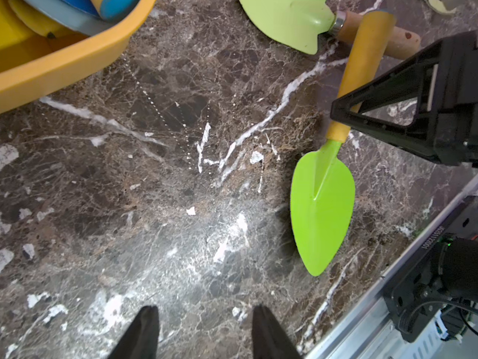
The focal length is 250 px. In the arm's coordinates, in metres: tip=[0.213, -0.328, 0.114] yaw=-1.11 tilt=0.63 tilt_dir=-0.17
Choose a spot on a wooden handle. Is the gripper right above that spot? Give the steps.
Wooden handle: at (404, 43)
Going straight down, the gripper lands at: (153, 253)
Offset right in the picture ≈ 0.224 m
Offset up in the picture ≈ 0.170 m
Picture right, in the arm's axes = (cos(yaw), sin(yaw)) = (cos(-1.11), sin(-1.11)) = (0.445, -0.896)
Picture up, in the arm's axes = (-sin(yaw), cos(yaw)) = (0.896, 0.445)
Move = offset right × picture right + offset up × picture up = 0.224 × (0.445, -0.896) + 0.170 × (0.896, 0.445) = (0.252, -0.125) m
Target = tip + move = (0.213, -0.328) + (0.252, -0.125) = (0.465, -0.453) m
Length of the move = √(0.252² + (-0.125)²) = 0.281 m
Lined up (within 0.02 m)? 0.281 ≥ 0.02, so no
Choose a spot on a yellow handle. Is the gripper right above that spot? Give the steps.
Yellow handle: at (374, 32)
Going straight down, the gripper lands at: (153, 253)
Offset right in the picture ≈ 0.169 m
Offset up in the picture ≈ 0.164 m
Picture right, in the arm's axes = (cos(yaw), sin(yaw)) = (cos(-1.11), sin(-1.11)) = (0.445, -0.896)
Picture up, in the arm's axes = (-sin(yaw), cos(yaw)) = (0.896, 0.445)
Move = offset right × picture right + offset up × picture up = 0.169 × (0.445, -0.896) + 0.164 × (0.896, 0.445) = (0.222, -0.078) m
Target = tip + move = (0.213, -0.328) + (0.222, -0.078) = (0.435, -0.406) m
Length of the move = √(0.222² + (-0.078)²) = 0.235 m
Lined up (within 0.02 m)? 0.235 ≥ 0.02, so no
